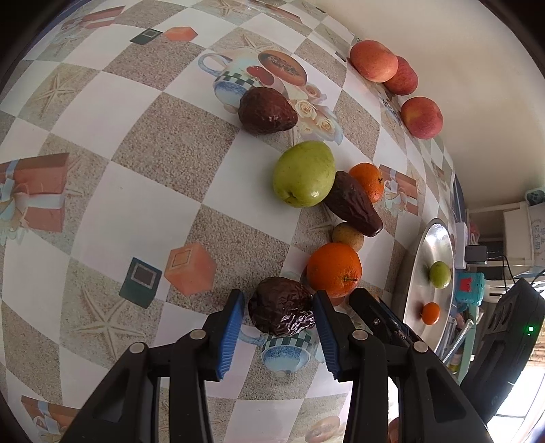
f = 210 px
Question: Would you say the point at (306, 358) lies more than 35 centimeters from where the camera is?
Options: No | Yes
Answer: No

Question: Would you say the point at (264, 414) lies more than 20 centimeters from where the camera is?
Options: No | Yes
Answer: No

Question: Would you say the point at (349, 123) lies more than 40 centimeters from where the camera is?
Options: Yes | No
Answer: No

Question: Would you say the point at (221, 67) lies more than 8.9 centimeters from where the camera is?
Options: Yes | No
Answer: Yes

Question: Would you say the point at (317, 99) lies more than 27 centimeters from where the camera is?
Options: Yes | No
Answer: No

